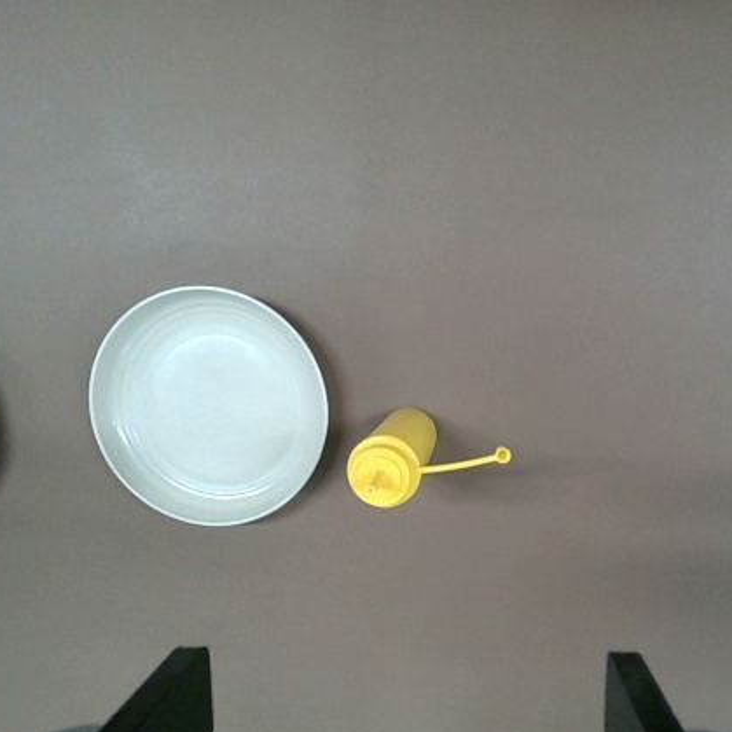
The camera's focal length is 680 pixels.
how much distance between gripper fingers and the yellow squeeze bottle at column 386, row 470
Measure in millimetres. 262 mm
